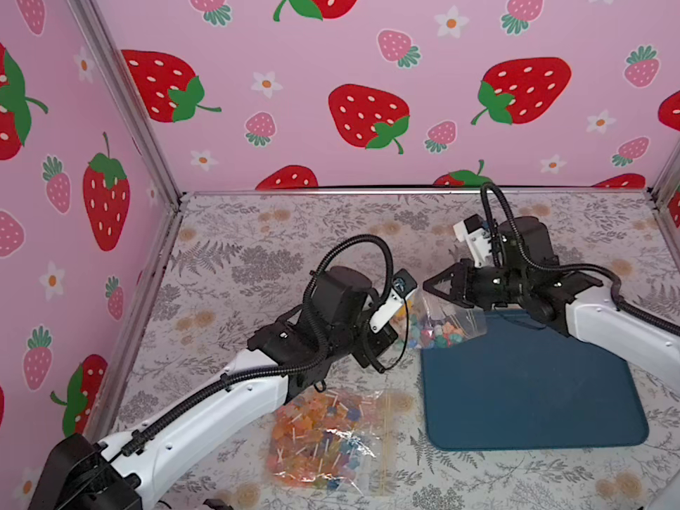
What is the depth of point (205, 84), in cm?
105.0
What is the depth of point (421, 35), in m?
0.989
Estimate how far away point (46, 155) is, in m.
0.827
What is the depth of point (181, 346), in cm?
98.9
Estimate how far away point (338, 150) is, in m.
1.184
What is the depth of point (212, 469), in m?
0.846
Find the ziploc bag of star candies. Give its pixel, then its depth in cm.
(423, 323), 93.4 cm
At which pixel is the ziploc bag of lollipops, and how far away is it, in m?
(325, 438), 0.860 m
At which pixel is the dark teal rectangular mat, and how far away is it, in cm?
(524, 382), 93.7 cm
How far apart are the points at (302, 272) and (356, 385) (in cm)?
29.2
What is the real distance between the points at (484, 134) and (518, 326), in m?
0.541
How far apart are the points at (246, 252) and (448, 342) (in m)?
0.506
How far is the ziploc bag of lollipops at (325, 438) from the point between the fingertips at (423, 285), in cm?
30.5
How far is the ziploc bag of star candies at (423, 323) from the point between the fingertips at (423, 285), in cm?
11.0
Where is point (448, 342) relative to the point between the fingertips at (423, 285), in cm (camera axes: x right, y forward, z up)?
4.7, 4.7, -10.5
